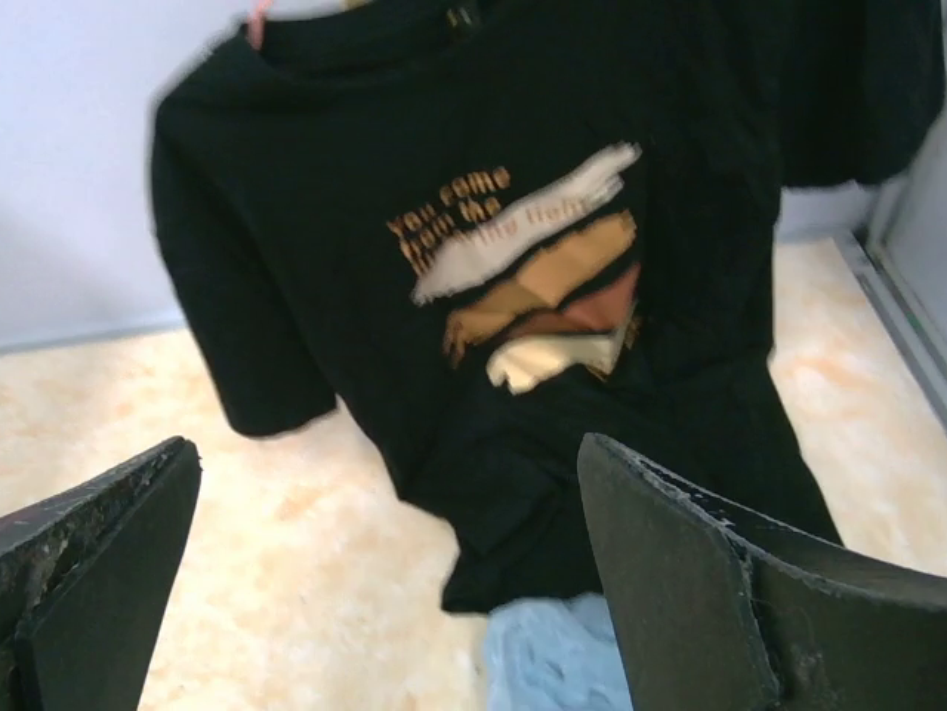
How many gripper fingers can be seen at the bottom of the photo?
Two gripper fingers can be seen.
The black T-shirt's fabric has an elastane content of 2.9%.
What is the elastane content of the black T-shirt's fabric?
The elastane content of its fabric is 2.9%.
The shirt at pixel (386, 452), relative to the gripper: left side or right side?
Left.
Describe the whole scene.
A black T-shirt with lettering and bands of white, tan and brown on its front is held up in front of a pale wall. Below it is a mottled cream surface with some light blue material on it. Two dark gripper fingers reach in from the bottom of the view.
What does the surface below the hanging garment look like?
It is a pale cream surface with faint orange-tan mottling.
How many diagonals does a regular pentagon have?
Five diagonals
